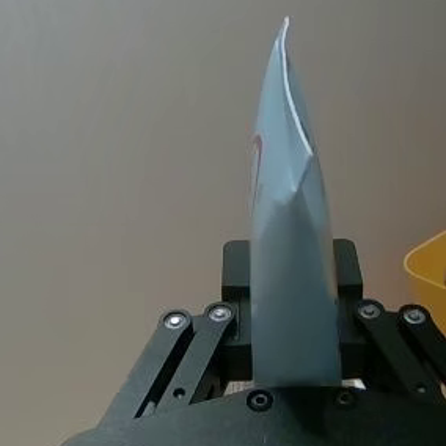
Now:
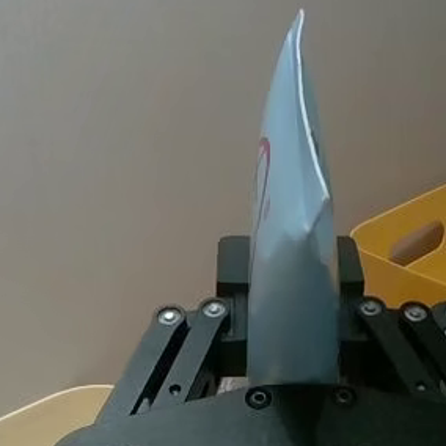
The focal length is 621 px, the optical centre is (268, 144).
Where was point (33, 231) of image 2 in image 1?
[101, 277]
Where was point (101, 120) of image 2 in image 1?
[158, 168]
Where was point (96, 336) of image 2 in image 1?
hidden
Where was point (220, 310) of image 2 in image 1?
on the gripper
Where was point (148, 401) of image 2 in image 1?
on the gripper
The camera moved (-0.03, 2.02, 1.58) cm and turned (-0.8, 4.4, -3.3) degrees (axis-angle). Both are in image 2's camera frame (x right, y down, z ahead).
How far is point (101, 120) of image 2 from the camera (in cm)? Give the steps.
Same point in image 1: (158, 168)
Lens distortion: small
Without the rotation = (158, 168) rotated by (0.8, -4.4, 3.3) degrees = (107, 152)
Shift in y = 152 − 120 = 32 px
Pixels from centre = 152 − 144 = 8 px
Depth = (focal length × move down − pixels from centre × move ahead) ÷ shift = (621 × 2.02 − 8 × 1.58) ÷ 32 = (1254.42 − 12.64) ÷ 32 = 1241.78 ÷ 32 = 38.8 cm
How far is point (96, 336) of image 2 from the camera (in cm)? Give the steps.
Same point in image 1: hidden, so can't triangulate
Estimated depth ≈ 41.6 cm
